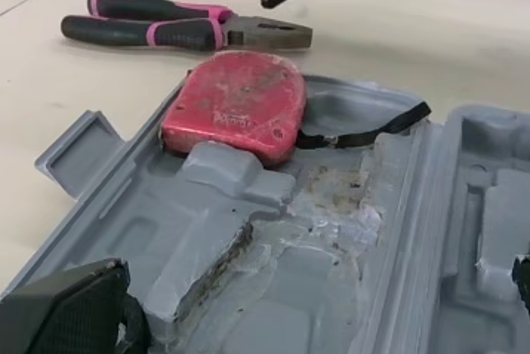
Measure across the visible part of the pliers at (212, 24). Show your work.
True size ≈ 15.4 cm
Edges: (66, 17), (311, 30)
Size in the image = √((311 - 66)² + (30 - 17)²) = 245 px
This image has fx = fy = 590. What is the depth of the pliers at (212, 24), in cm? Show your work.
Distance from the camera = focal length × true size / size in the image = 590 × 15.4 / 245 = 37.1 cm
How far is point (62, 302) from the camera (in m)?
0.07
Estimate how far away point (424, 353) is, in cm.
17.5
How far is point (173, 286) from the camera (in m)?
0.20
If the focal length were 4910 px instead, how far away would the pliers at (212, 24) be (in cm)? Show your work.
Distance from the camera = focal length × true size / size in the image = 4910 × 15.4 / 245 = 308.6 cm
